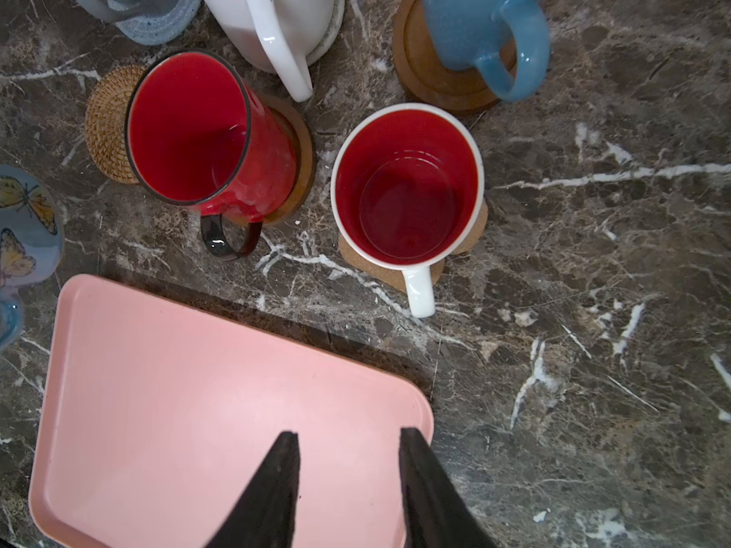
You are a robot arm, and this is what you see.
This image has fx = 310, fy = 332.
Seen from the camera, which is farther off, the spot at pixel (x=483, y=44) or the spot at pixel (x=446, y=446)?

Ranking the spot at pixel (x=483, y=44) and the spot at pixel (x=446, y=446) by depth, the farther comes out as the spot at pixel (x=446, y=446).

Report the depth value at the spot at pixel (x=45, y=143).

The spot at pixel (x=45, y=143) is at a depth of 0.308 m.

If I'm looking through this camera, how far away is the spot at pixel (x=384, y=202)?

The depth at the spot at pixel (x=384, y=202) is 0.248 m.

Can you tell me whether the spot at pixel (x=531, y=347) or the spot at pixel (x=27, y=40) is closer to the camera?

Comparing the spot at pixel (x=531, y=347) and the spot at pixel (x=27, y=40), the smaller distance from the camera belongs to the spot at pixel (x=531, y=347).

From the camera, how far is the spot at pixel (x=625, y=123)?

Measured from the camera, the spot at pixel (x=625, y=123) is 0.232 m away.

